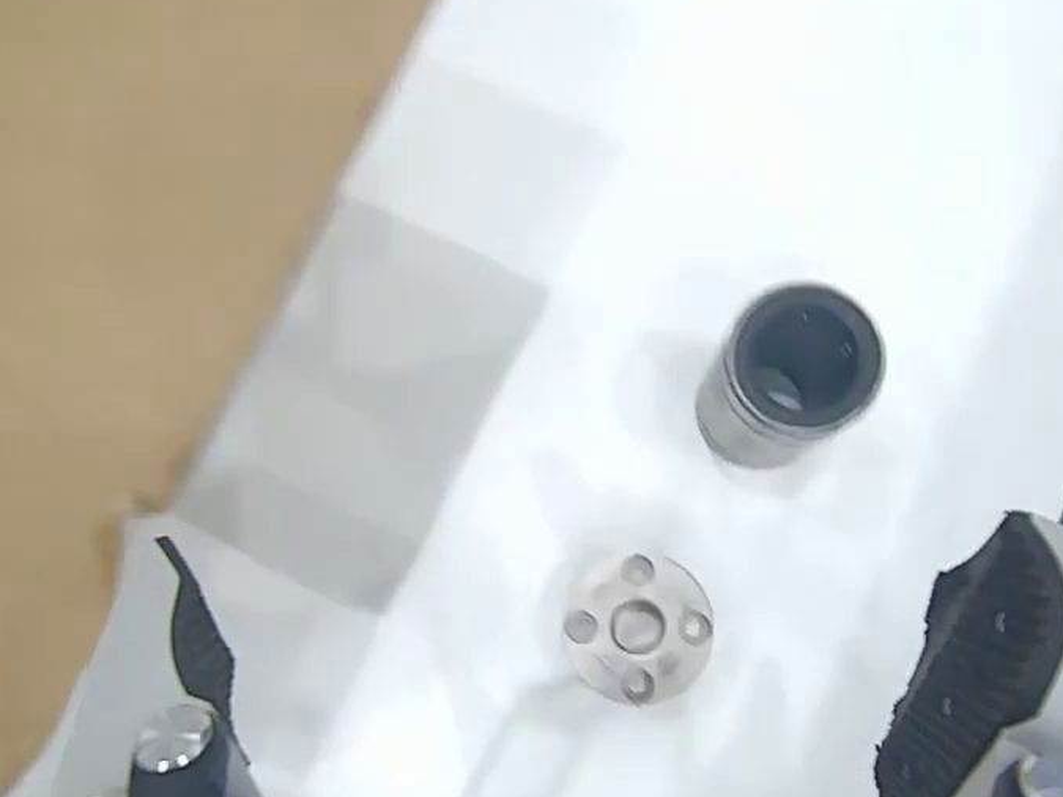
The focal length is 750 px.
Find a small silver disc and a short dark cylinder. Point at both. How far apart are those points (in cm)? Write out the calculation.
Small silver disc: pixel (641, 629), depth: about 28.1 cm
Short dark cylinder: pixel (789, 377), depth: about 26.2 cm
Gap across the image: about 10.4 cm
Depth gap = 28.1 - 26.2 = 1.9 cm
Straight-line distance = sqrt(gap across the image^2 + depth gap^2) = sqrt(10.4^2 + 1.9^2) = 10.6 cm
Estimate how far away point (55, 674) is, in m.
0.153
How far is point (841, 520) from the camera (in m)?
0.301
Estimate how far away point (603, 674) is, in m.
0.281
